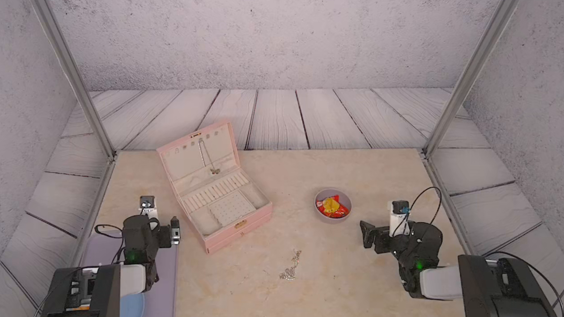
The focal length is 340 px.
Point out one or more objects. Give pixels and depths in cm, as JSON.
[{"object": "silver butterfly necklace", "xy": [201, 142], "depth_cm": 97.8}]
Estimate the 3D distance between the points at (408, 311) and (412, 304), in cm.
2.3
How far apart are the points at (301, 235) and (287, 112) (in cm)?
41.7
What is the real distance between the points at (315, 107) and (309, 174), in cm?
22.7
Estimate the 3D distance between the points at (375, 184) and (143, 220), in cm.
76.0
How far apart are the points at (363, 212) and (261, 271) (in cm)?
38.1
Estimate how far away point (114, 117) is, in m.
1.157
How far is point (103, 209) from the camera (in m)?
1.081
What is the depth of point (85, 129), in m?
1.122
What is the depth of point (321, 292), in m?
0.902
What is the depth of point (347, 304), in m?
0.879
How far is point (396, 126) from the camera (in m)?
1.194
